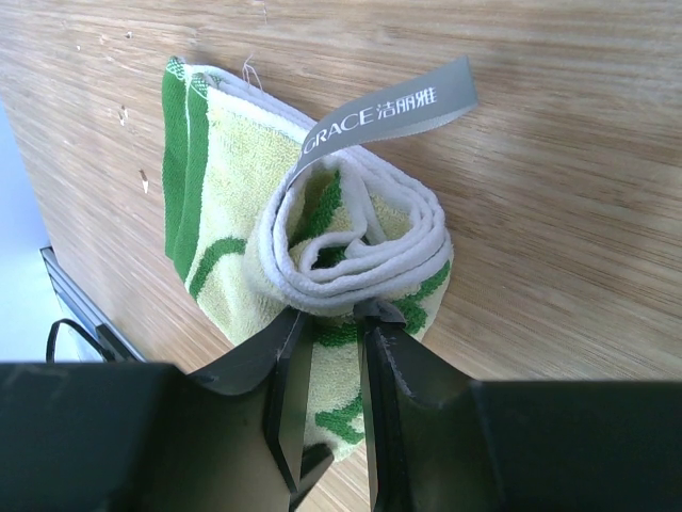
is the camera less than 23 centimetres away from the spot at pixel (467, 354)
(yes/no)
yes
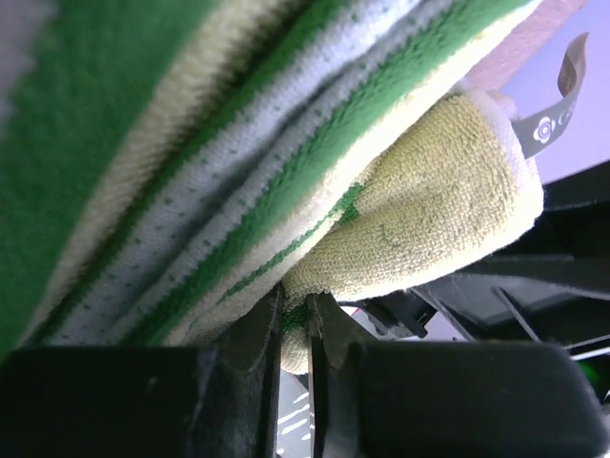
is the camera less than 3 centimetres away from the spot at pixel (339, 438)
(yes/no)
no
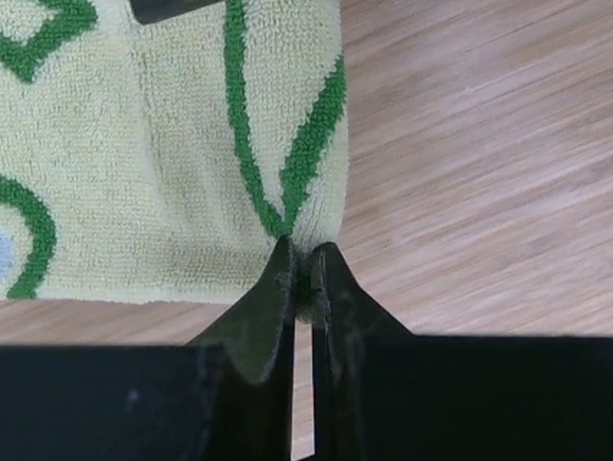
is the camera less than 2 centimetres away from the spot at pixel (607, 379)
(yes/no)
no
